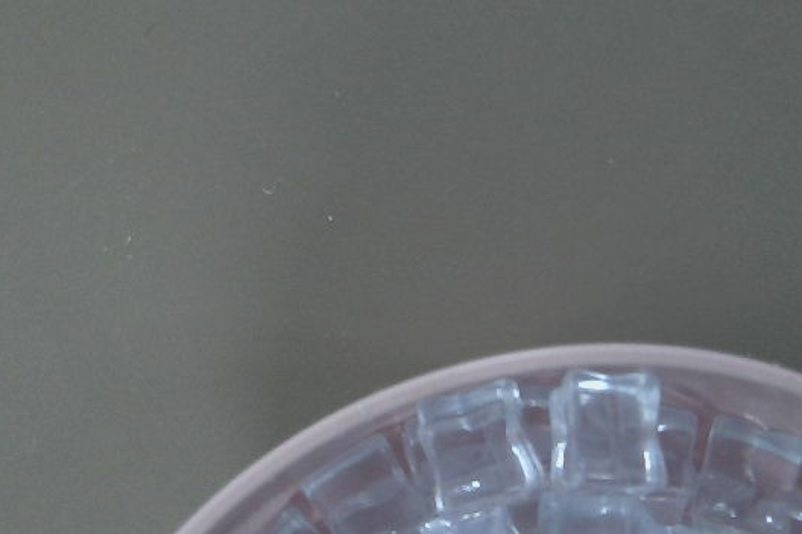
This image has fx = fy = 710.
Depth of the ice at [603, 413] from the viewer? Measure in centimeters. Approx. 15.7 centimeters
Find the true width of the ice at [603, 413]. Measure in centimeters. Approx. 2.3 centimeters
